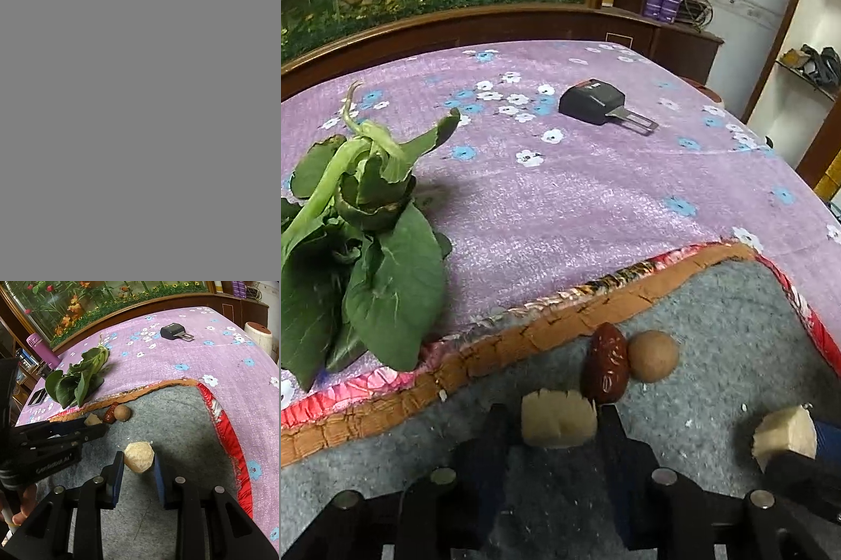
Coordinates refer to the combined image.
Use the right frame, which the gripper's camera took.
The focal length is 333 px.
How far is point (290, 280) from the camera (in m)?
0.091
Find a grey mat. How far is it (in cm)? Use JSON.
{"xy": [720, 341], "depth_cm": 15.0}
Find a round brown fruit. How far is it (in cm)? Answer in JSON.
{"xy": [653, 355], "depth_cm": 12.4}
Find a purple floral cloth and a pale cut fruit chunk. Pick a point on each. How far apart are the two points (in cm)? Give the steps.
Purple floral cloth: at (612, 196), depth ≈ 19.9 cm
Pale cut fruit chunk: at (556, 419), depth ≈ 11.1 cm
Offset in the image plane ≈ 12.1 cm
Depth offset = 19.9 − 11.1 = 8.8 cm
Total distance = √(offset in the image plane² + depth offset²) = √(12.1² + 8.8²) = 15.0 cm
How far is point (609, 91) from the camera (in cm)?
23.8
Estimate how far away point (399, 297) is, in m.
0.114
